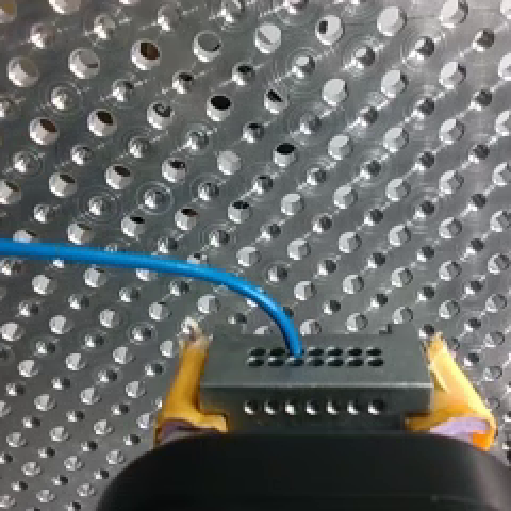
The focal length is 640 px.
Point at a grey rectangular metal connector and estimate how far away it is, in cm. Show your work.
Pixel: (354, 386)
Edge pixels: (201, 382), (431, 382)
Size in the image = 431 − 201 = 230 px
Actual size ≈ 4.0 cm
Depth = focal length × actual size ÷ size in the image = 640 × 4.0 ÷ 230 = 11.1 cm
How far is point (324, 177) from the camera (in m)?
0.236
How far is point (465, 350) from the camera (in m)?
0.287
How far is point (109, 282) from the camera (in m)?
0.254
